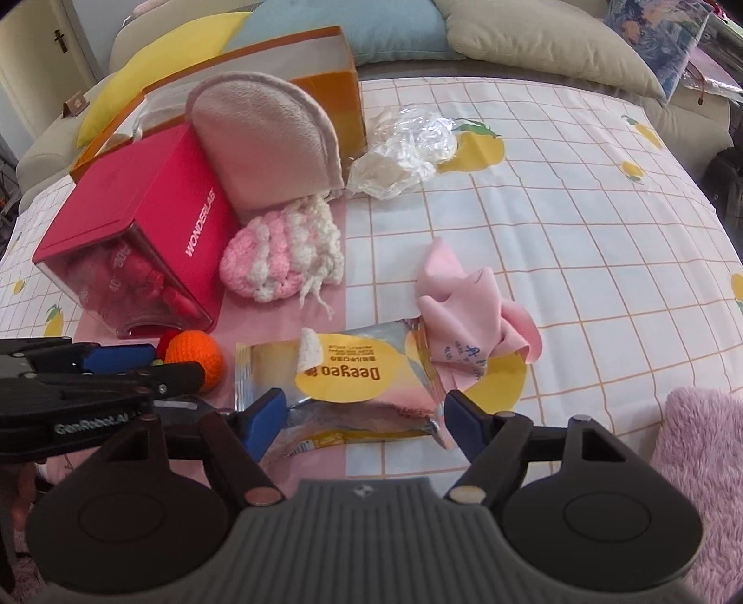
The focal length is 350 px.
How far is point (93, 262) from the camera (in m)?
0.181
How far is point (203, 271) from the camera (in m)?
0.235
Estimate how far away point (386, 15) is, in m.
0.424
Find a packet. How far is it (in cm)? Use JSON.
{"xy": [365, 384], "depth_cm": 16.9}
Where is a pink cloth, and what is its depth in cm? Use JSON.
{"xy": [473, 325], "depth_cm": 19.3}
